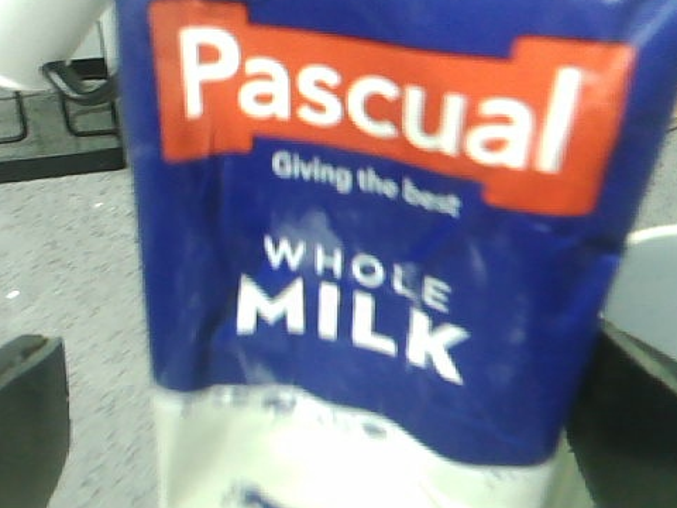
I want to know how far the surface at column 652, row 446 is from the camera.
About 81 millimetres
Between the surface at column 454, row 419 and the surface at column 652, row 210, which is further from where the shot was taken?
The surface at column 652, row 210
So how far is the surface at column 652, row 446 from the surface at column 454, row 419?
About 22 millimetres
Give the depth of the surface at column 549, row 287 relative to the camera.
About 77 millimetres
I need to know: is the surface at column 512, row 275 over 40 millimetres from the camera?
Yes
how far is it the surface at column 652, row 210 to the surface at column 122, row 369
About 282 millimetres
